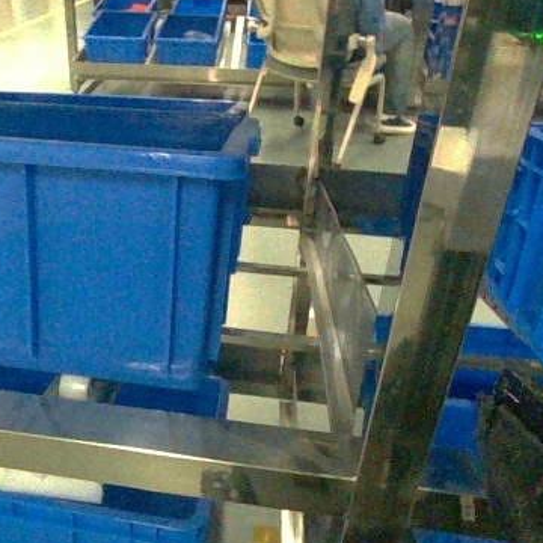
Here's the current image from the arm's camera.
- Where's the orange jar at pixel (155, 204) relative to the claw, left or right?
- I'd need a view that shows the orange jar, and this one doesn't.
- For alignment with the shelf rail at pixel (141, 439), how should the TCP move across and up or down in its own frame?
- 3.5 cm to the left; 23.0 cm down
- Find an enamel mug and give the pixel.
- I don't see the enamel mug anywhere in the frame.
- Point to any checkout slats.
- No checkout slats in view, so I can't say.
